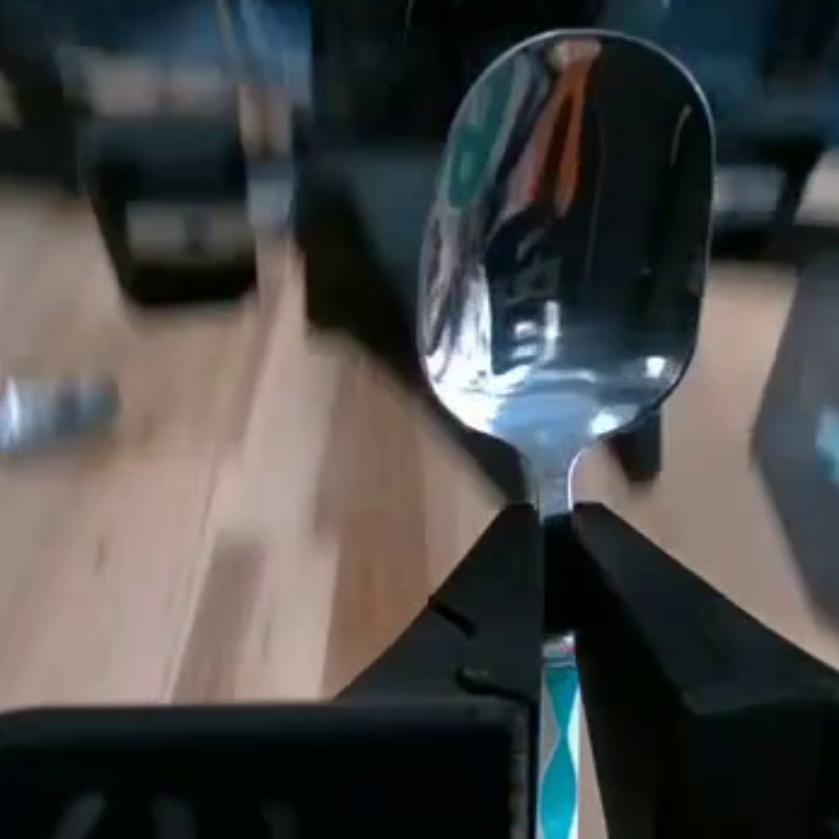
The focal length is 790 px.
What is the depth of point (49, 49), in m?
0.395
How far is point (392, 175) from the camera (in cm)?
16.1
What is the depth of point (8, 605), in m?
0.248
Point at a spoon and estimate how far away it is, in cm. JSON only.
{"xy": [566, 235], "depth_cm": 9.7}
